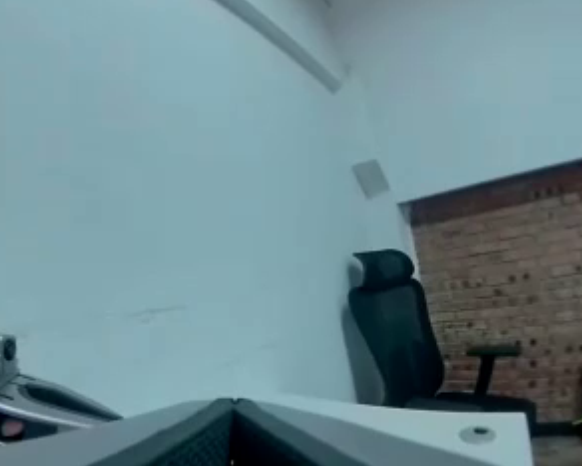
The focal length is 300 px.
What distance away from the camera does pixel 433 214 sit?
1.722 m

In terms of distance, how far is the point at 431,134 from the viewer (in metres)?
1.605

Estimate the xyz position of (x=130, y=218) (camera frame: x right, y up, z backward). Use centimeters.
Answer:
(-30.9, 3.4, -53.1)

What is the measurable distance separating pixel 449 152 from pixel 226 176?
4.252ft

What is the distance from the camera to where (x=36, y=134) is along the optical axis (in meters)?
0.402

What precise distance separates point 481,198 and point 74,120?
1.825 metres

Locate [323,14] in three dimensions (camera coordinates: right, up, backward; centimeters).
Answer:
(27.7, 151.7, -190.9)

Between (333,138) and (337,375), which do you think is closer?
(337,375)

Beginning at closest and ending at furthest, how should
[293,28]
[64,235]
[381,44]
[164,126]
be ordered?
[64,235]
[164,126]
[293,28]
[381,44]

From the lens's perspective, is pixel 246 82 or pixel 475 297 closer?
pixel 246 82

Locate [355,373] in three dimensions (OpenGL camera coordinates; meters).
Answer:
(0.290, -0.588, -1.210)

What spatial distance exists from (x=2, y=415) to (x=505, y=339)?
1941 mm

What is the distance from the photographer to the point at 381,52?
175.6cm

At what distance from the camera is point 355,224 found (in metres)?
1.540

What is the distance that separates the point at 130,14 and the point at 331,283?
3.625 feet

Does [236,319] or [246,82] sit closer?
[236,319]

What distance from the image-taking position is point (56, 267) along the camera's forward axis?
39.2 centimetres

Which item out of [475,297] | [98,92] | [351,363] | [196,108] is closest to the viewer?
[98,92]

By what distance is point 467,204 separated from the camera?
1621 mm

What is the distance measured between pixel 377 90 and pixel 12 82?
5.975ft

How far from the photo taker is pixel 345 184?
5.069 ft

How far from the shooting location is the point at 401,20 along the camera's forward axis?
1.677m

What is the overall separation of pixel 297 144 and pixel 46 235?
0.990 metres
